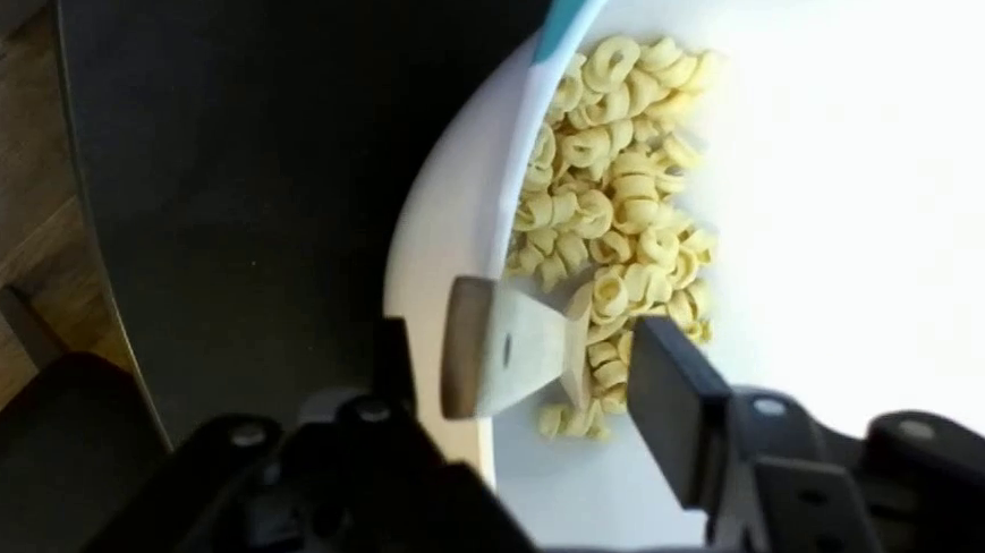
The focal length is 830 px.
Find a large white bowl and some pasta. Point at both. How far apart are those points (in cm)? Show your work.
Large white bowl: at (874, 194), depth: about 35.2 cm
Pasta: at (602, 219), depth: about 36.0 cm
Difference in the image plane: about 11.3 cm
Depth difference = 36.0 - 35.2 = 0.8 cm
Straight-line distance = sqrt(difference in the image plane^2 + depth difference^2) = sqrt(11.3^2 + 0.8^2) = 11.3 cm
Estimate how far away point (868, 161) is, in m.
0.348
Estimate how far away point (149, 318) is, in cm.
31.1
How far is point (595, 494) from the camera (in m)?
0.379
